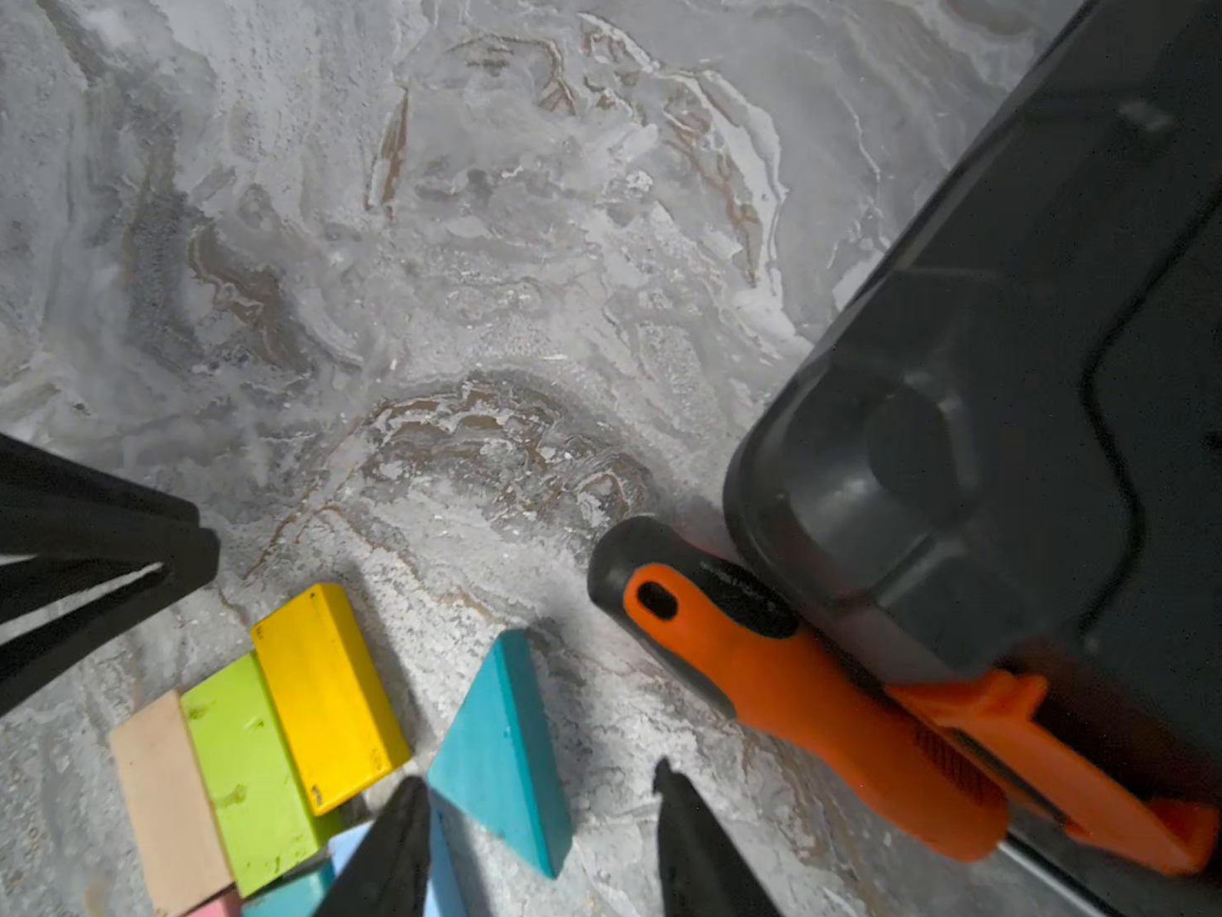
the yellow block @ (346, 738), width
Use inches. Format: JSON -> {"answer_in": 1.3}
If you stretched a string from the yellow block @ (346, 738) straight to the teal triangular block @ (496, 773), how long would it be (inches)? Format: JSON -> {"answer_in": 2.2}
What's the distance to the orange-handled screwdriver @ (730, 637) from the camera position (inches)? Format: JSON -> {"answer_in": 5.3}
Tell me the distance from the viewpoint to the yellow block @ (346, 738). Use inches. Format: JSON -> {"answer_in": 6.6}
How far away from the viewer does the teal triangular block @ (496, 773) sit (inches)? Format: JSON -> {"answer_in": 5.5}
